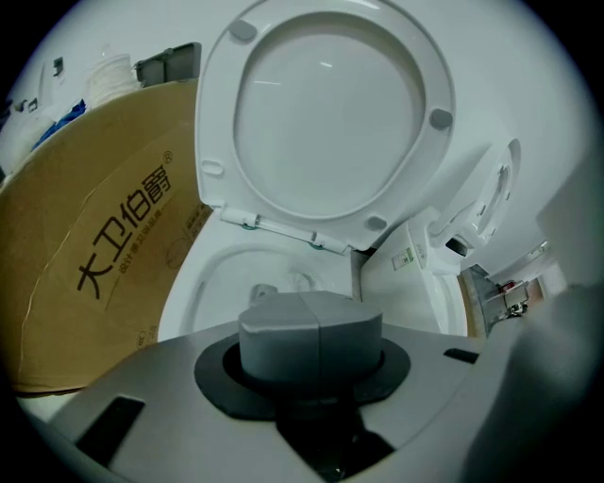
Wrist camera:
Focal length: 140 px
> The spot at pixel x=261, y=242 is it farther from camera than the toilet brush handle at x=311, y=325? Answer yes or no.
Yes
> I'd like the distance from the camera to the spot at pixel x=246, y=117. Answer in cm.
14.7 cm
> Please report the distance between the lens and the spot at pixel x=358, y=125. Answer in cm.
14.9 cm
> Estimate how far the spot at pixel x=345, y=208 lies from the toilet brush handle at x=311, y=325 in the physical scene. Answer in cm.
21.8 cm
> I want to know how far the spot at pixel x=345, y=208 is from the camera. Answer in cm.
23.6 cm
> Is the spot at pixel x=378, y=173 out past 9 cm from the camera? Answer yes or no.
Yes
